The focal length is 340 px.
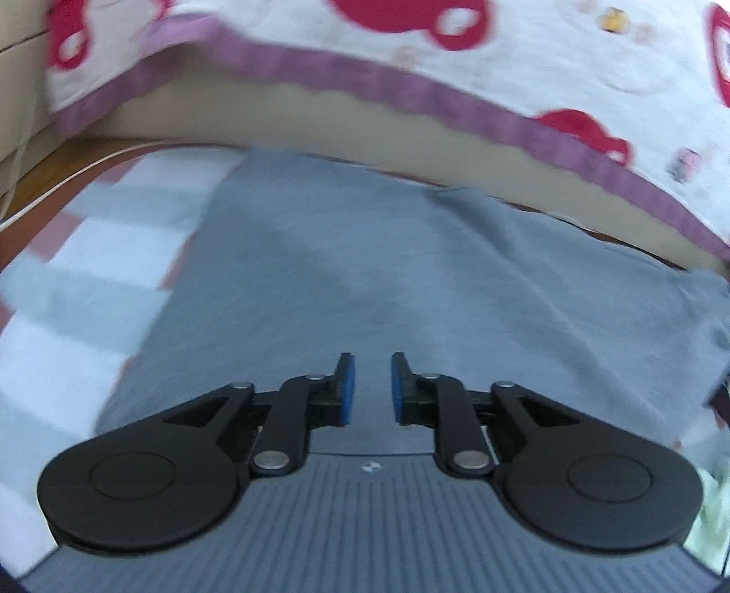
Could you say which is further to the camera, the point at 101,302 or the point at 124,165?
the point at 124,165

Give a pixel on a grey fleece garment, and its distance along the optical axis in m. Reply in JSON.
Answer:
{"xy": [388, 273], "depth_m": 0.284}

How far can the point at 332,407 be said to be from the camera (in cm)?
9.3

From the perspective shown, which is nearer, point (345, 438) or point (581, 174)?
point (345, 438)

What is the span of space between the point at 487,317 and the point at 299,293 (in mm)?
149

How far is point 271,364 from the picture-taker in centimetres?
20.9

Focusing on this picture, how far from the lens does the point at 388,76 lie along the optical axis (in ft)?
1.143

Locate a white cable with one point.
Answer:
[68, 178]

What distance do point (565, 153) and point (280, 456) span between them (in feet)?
1.629

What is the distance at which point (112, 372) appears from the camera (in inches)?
7.17

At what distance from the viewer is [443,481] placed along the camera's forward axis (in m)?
0.055

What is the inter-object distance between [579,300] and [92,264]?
48.3 centimetres

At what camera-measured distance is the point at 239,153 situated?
15.48 inches

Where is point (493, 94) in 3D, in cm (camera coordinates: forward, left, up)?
(35.4, -15.2, 23.5)

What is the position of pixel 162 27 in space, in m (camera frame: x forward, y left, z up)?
(0.204, 0.192, 0.240)

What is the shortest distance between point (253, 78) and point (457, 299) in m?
0.349

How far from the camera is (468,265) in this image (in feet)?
1.021

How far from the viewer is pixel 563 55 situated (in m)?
0.302

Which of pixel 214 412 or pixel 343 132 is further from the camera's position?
pixel 343 132
